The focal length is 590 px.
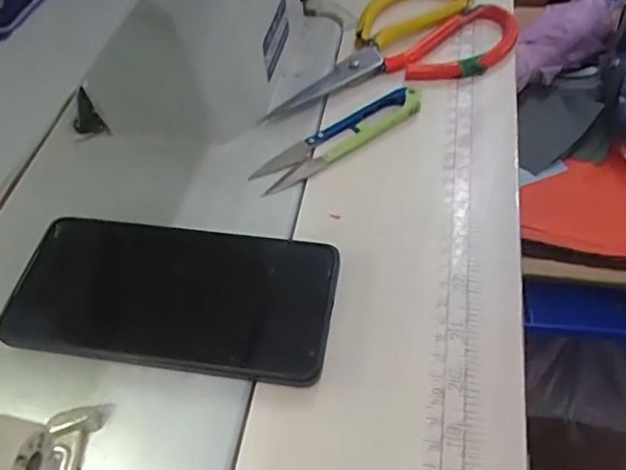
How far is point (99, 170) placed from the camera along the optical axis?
397 mm

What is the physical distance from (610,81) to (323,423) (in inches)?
23.52

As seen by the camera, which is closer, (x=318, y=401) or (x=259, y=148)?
(x=318, y=401)

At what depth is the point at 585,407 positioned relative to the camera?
722 mm

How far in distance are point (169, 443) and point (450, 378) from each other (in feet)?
0.43

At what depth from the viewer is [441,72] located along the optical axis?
405 millimetres

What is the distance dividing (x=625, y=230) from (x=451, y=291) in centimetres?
39.2

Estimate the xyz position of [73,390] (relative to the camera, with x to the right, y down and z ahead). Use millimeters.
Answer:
(-115, 75, 281)

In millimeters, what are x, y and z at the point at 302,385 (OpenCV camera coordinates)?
(-5, 70, 272)

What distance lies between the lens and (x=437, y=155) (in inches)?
13.96

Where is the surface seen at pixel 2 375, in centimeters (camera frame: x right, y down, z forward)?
(-15.3, 6.9, 28.9)

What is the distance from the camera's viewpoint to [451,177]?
348mm

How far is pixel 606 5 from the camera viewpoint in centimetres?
79.3

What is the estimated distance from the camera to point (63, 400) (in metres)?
0.28

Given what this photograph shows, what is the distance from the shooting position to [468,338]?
0.928 ft

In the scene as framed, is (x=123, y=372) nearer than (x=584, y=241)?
Yes

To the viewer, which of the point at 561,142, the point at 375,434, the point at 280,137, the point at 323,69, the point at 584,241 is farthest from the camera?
the point at 561,142

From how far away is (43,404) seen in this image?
0.28 metres

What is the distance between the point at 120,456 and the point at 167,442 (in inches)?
0.83

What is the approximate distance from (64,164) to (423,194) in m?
0.24

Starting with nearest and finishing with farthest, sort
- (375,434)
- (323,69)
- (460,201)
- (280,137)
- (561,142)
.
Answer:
(375,434), (460,201), (280,137), (323,69), (561,142)

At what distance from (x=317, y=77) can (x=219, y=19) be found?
0.339 ft

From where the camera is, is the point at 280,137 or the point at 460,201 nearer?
the point at 460,201
